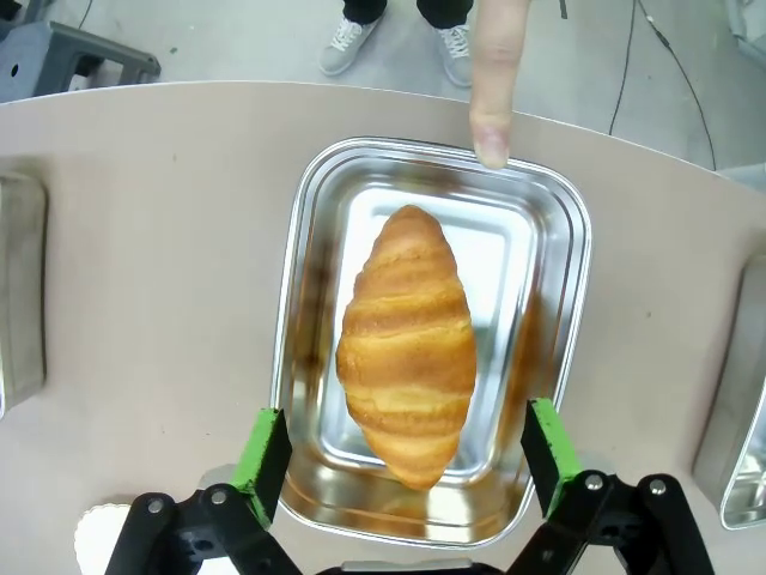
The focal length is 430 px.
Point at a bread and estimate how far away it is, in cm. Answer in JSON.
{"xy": [405, 358], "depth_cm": 18.4}
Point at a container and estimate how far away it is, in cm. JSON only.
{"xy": [515, 222], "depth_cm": 22.0}
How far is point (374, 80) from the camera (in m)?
1.053
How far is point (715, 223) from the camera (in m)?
0.213
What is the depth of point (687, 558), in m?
0.062
